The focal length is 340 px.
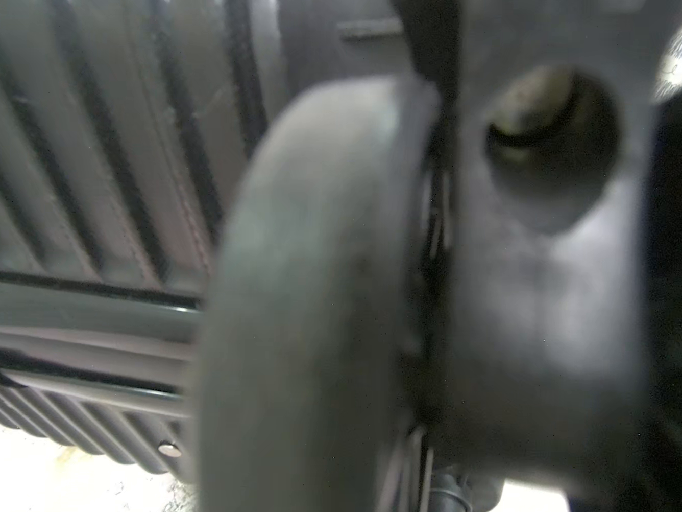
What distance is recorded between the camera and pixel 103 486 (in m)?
0.202

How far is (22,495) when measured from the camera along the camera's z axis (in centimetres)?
20.5

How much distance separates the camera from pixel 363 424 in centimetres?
4.3

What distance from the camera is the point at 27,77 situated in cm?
6.2

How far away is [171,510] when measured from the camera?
0.613 feet

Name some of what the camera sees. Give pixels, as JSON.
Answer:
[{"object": "wheel bracket", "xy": [545, 278]}, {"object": "blurred caster wheel", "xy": [306, 320]}]

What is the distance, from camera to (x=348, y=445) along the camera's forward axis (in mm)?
42

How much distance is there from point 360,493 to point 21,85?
82mm

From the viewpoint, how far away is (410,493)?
6.1cm

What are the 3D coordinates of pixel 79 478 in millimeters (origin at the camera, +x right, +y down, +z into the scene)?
(-146, 117, 207)

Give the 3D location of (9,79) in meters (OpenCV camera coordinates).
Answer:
(-0.057, -0.029, 0.064)

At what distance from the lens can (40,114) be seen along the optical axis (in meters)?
0.065
